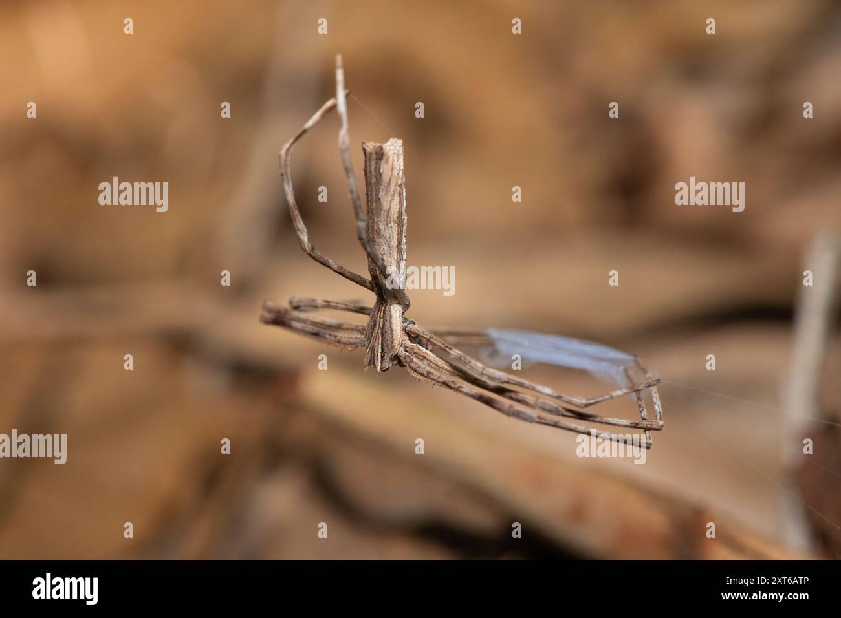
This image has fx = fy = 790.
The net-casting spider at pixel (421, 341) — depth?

2.2 inches.

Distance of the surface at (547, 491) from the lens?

2.5 inches.

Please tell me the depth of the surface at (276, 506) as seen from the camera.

2.8 inches.

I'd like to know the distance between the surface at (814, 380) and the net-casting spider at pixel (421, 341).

1.8 inches.

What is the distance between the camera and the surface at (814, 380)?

3.1 inches.

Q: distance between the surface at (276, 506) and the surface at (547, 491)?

1.0 inches.

